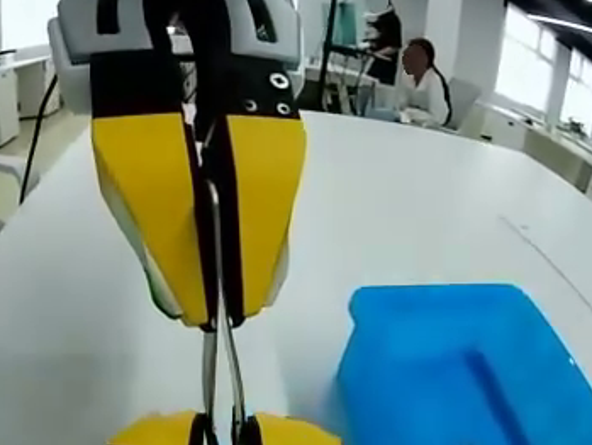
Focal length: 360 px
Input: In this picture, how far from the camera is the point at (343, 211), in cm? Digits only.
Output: 35.8
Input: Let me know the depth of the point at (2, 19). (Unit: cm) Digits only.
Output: 290.6
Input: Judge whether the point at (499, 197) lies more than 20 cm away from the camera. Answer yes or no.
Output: yes
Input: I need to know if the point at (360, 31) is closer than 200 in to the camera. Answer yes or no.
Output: yes
